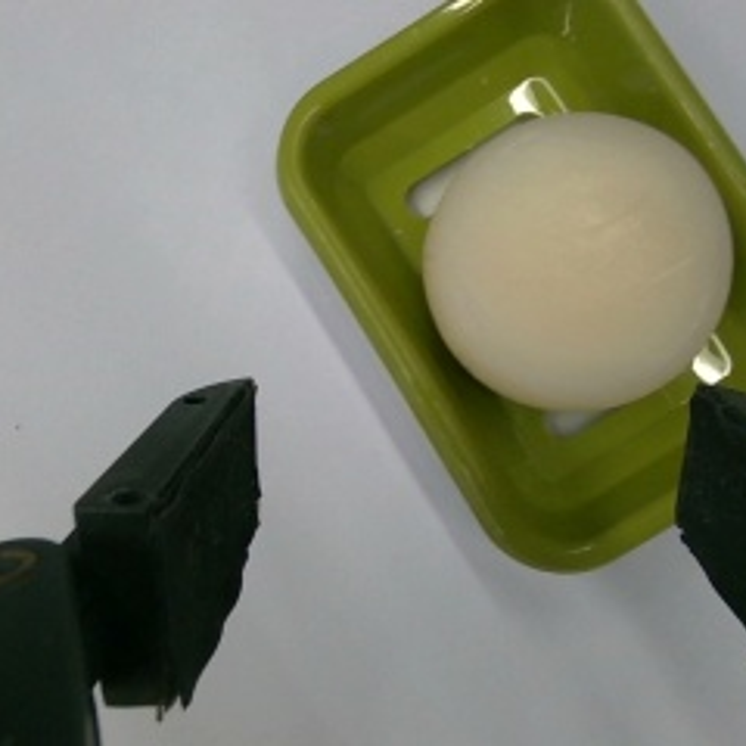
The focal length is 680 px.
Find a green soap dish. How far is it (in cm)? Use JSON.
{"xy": [368, 141], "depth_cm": 17.4}
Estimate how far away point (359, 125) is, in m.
0.17
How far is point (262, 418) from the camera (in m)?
0.19
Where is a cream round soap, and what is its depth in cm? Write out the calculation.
Pixel: (576, 256)
Opposite edges: (424, 262), (732, 262)
Apparent size = 732 - 424 = 308 px
Actual size: about 6.4 cm
Distance from the camera = focal length * actual size / apparent size = 680 * 6.4 / 308 = 14.1 cm
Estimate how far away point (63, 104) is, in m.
0.20
